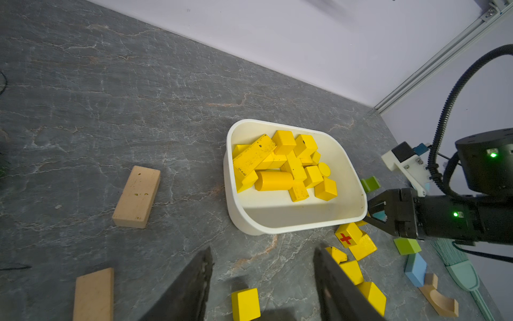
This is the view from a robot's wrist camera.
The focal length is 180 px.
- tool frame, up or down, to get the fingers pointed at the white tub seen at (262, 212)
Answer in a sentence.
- You'd move down.
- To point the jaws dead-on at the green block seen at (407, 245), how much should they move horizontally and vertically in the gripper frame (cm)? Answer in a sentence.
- It's 30.4 cm right and 22.9 cm down.
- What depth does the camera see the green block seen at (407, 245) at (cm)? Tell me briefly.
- About 36.9 cm from the camera.
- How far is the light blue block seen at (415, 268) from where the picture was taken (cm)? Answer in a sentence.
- I'd say 35.5 cm.
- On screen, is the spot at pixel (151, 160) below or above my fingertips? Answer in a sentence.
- The spot at pixel (151, 160) appears above the fingertips in the photo.
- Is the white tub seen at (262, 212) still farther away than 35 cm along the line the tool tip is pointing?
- No.
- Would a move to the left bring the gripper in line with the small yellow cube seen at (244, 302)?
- Yes.
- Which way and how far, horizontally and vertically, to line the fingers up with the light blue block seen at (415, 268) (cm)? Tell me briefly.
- About 31.1 cm right and 25.5 cm down.
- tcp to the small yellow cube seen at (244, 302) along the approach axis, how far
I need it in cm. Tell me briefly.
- 4.7 cm more.
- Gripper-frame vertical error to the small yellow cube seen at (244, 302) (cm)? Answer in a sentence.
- You need 13.3 cm down.
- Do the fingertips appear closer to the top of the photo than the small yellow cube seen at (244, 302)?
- Yes.
